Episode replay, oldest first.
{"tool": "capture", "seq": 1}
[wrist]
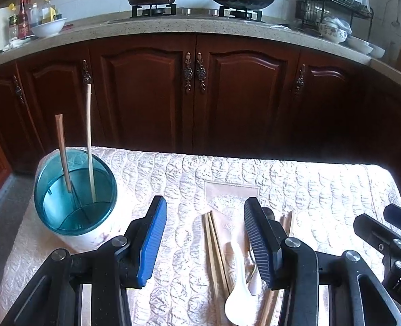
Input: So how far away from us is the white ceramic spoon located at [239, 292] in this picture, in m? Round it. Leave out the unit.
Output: 0.25
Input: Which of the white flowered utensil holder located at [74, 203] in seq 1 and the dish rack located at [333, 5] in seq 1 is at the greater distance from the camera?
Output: dish rack
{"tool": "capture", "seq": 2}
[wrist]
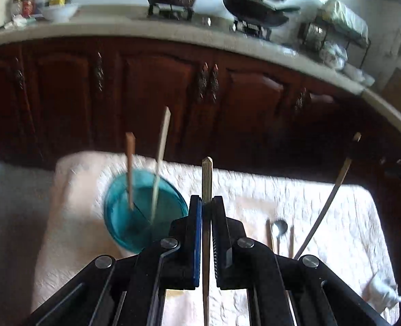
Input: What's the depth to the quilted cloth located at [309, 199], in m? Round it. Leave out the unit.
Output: 0.47
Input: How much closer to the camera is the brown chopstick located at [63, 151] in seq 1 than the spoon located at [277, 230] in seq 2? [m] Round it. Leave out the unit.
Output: 0.18
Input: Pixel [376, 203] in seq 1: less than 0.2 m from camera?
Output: No
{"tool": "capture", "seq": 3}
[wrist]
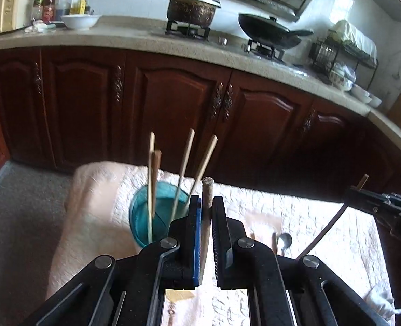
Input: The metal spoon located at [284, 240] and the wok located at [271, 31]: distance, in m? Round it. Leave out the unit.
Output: 0.83
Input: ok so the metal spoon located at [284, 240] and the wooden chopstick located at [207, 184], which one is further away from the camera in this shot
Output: metal spoon
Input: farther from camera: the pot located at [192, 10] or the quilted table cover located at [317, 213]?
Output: pot
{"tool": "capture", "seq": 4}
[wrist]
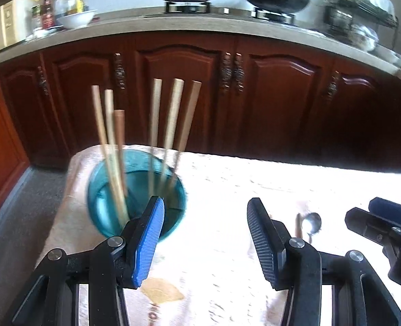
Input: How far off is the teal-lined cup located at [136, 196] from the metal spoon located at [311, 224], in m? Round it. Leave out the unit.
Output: 0.30
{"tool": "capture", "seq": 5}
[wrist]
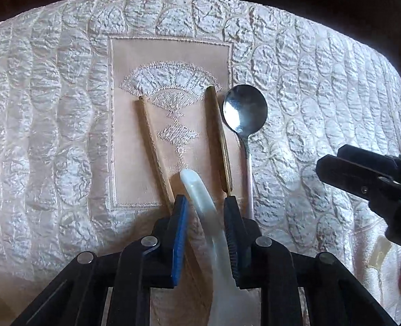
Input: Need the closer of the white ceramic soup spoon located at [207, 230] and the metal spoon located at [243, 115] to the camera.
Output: white ceramic soup spoon
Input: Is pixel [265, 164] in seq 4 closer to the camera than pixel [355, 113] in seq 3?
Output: Yes
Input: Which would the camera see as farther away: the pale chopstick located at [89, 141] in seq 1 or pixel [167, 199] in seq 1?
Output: pixel [167, 199] in seq 1
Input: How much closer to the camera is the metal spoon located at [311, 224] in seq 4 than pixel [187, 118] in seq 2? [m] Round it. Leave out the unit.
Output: 0.52
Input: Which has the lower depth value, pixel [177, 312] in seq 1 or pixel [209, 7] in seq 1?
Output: pixel [177, 312] in seq 1
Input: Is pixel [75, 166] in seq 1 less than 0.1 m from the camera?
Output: No
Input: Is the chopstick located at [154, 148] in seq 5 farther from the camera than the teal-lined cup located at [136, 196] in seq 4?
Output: No
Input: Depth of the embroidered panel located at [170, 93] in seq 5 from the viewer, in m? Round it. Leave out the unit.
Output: 0.16
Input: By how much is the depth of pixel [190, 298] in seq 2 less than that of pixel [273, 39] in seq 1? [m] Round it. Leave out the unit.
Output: 0.32
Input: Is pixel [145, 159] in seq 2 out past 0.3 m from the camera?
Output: Yes
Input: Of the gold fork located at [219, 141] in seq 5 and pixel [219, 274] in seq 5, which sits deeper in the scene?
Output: gold fork located at [219, 141] in seq 5
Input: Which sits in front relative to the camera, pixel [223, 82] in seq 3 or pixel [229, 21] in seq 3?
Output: pixel [223, 82] in seq 3
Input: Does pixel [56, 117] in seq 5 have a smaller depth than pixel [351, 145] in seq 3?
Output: Yes
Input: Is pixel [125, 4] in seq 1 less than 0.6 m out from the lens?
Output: No
